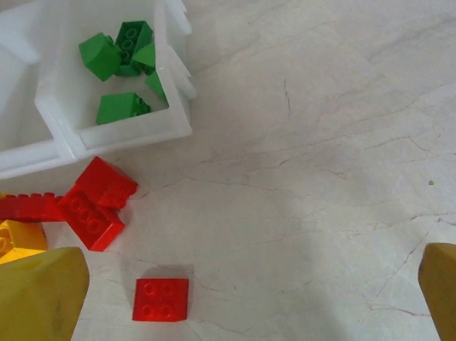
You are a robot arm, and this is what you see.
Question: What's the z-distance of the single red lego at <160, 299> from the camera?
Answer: Close to 26.3 cm.

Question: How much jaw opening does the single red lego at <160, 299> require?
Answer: 4.3 cm, roughly.

